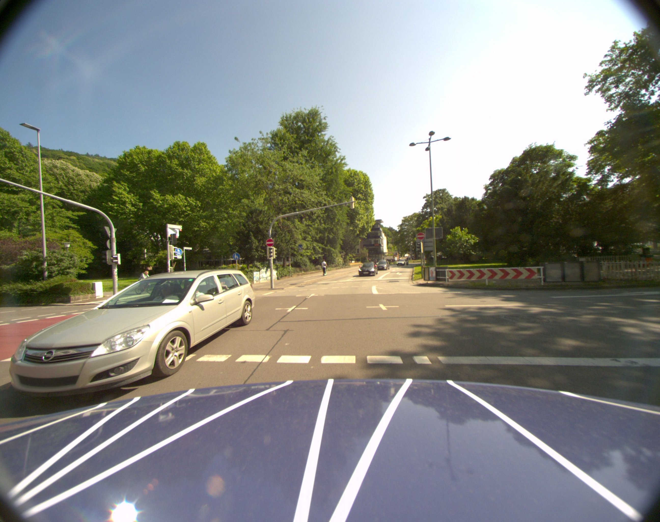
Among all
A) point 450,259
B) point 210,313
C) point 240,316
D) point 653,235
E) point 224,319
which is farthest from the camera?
point 450,259

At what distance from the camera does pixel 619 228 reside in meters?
17.5

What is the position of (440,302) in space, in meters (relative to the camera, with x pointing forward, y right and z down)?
(8.30, 3.93, 1.40)

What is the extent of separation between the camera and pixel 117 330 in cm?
312

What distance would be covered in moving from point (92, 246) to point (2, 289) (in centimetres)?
1324

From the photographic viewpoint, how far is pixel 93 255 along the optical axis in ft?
80.5

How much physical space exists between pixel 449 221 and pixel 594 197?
89.1 ft

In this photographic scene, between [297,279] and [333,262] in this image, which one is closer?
[297,279]

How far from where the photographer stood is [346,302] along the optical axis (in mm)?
9454

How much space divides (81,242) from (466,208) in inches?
2118

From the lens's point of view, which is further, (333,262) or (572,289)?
(333,262)

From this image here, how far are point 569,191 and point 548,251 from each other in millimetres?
7349

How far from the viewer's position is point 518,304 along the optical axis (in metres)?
7.60

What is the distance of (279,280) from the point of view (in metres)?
24.3

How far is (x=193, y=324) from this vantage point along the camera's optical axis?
388 centimetres

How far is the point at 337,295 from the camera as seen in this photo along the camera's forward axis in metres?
12.3

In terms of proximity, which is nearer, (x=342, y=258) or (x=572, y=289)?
(x=572, y=289)

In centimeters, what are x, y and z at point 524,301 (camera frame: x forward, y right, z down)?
(808, 673, 132)

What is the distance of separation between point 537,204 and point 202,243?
199 ft

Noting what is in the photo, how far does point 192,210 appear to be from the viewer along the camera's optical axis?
52.7 m

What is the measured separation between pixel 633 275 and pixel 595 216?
9.71 meters

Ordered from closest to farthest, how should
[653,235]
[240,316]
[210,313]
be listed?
[210,313] → [240,316] → [653,235]

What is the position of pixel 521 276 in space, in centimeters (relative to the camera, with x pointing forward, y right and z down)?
(1116, 918, 62)
